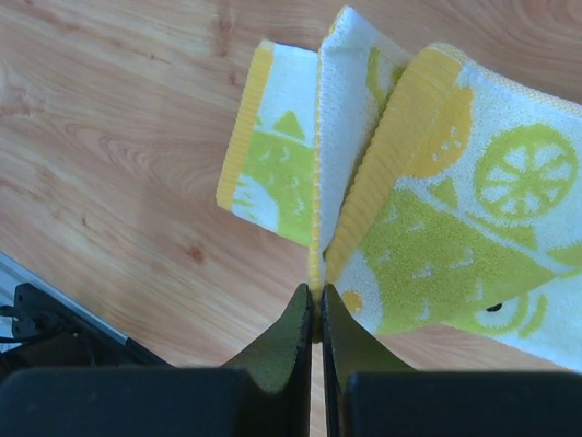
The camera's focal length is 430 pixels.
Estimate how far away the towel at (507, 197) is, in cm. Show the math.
Actual size ≈ 12.2 cm
Edges: (476, 332), (533, 91)
Apparent size = √((533 - 476)² + (332 - 91)²) = 248 px
Distance = focal length × actual size / apparent size = 430 × 12.2 / 248 = 21.2 cm
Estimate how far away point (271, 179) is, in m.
0.294
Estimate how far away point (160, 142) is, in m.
0.341
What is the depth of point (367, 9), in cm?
25.8
